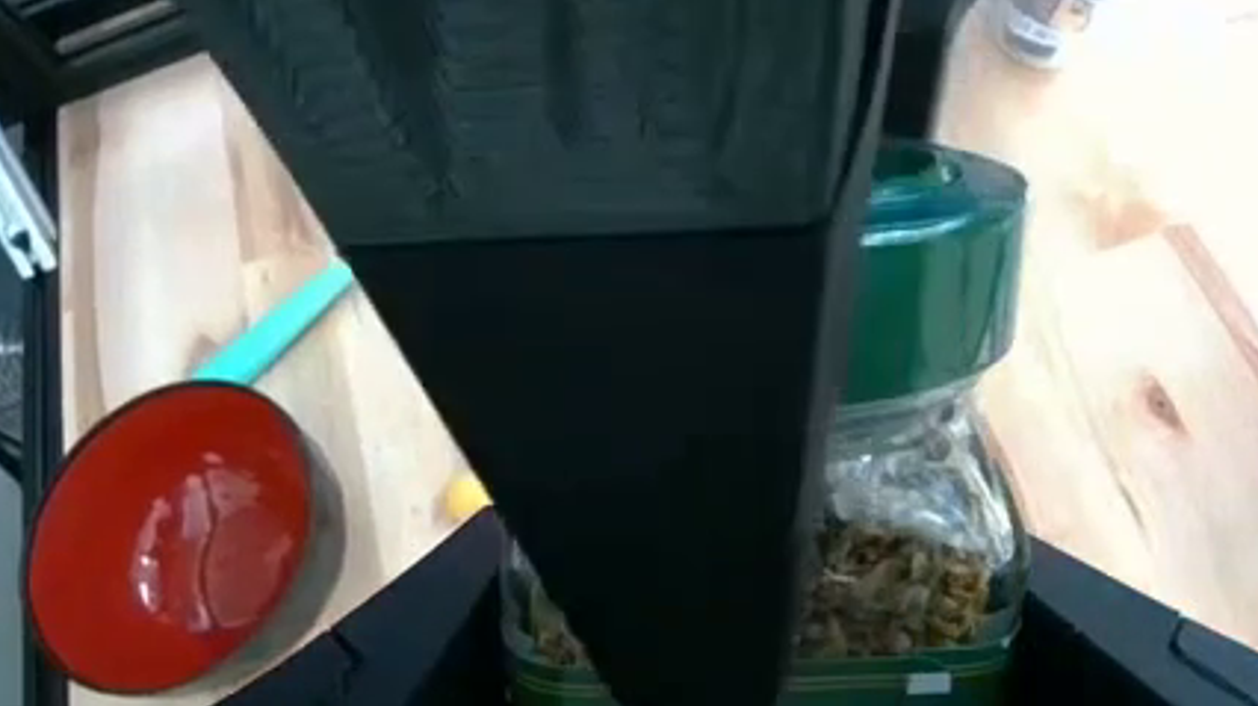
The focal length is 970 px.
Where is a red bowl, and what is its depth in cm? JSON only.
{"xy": [181, 506], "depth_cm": 36.9}
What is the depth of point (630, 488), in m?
0.057
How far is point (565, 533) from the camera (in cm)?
6.0
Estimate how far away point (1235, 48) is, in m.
0.411
